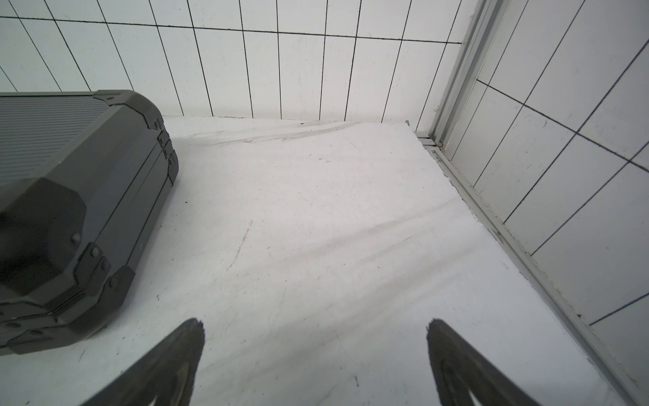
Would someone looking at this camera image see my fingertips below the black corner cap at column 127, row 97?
yes
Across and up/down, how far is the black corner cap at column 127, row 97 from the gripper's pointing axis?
left by 7.7 inches / up by 2.9 inches
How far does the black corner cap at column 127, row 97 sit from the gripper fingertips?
10.9 inches
